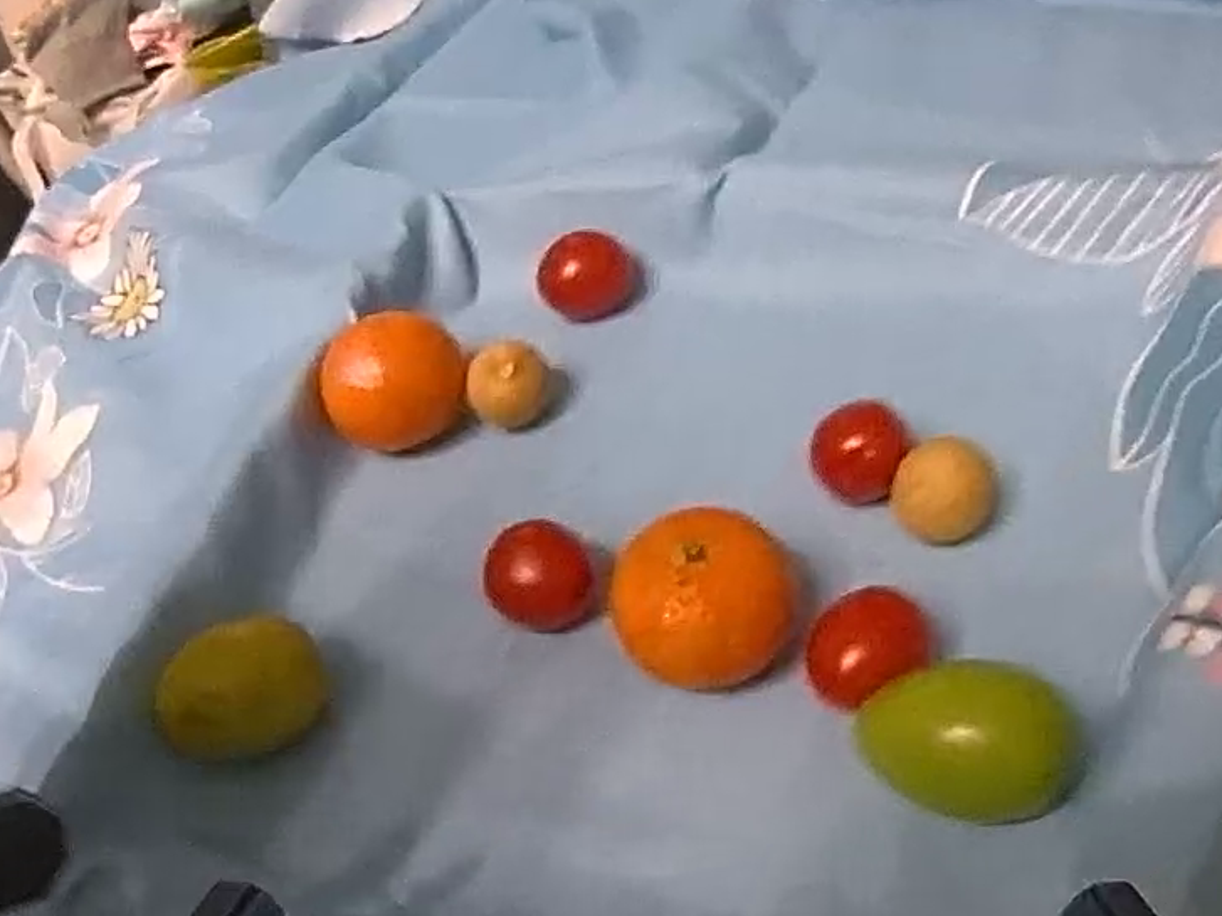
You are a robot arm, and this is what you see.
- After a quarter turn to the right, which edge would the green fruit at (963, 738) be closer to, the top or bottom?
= bottom
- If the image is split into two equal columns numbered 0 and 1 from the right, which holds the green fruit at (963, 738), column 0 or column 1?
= column 0
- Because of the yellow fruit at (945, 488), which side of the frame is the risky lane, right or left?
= right
